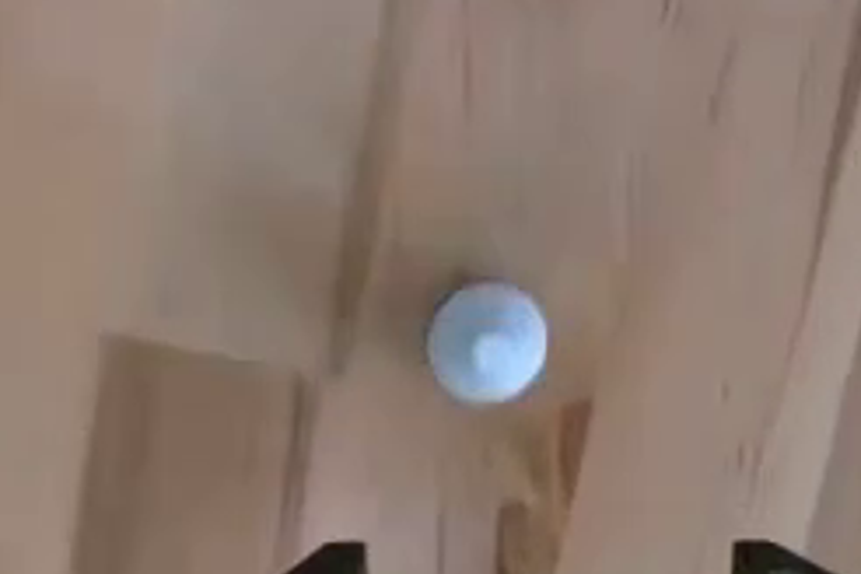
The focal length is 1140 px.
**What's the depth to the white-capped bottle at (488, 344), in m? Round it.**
roughly 0.17m

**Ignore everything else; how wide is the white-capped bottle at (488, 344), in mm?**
roughly 19mm

